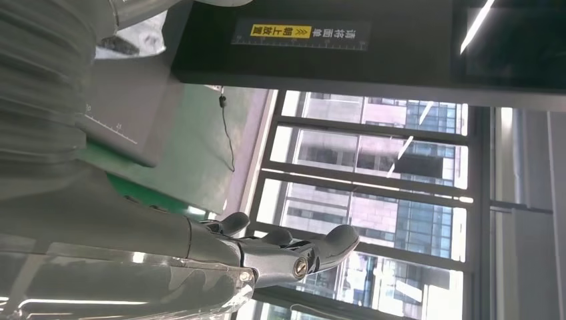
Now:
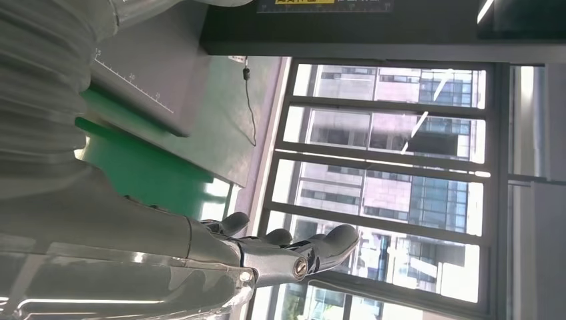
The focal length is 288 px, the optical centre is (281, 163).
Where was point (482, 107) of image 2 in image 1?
[465, 133]
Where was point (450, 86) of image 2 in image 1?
[435, 110]
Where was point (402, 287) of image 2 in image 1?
[387, 313]
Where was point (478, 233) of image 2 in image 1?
[462, 259]
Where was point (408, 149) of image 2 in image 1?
[394, 170]
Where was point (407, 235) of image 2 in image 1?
[393, 258]
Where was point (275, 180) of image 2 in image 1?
[260, 200]
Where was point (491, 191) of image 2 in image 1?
[474, 216]
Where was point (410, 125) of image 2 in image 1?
[397, 146]
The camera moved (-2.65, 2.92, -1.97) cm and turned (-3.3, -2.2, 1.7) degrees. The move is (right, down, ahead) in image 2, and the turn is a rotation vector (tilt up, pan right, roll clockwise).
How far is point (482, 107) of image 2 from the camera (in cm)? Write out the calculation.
Same point in image 1: (465, 133)
Lens distortion: small
Corrected for the turn = (465, 133) rotated by (3.3, 2.2, -1.7) degrees = (481, 109)
Disparity in y = 109 - 107 = 2 px, too small to triangulate
Estimated depth ~ 252.9 cm
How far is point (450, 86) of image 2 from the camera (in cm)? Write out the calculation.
Same point in image 1: (435, 110)
Lens distortion: small
Corrected for the turn = (435, 110) rotated by (3.3, 2.2, -1.7) degrees = (450, 86)
Disparity in x = 450 - 450 = 0 px, too small to triangulate
Estimated depth ~ 266.7 cm
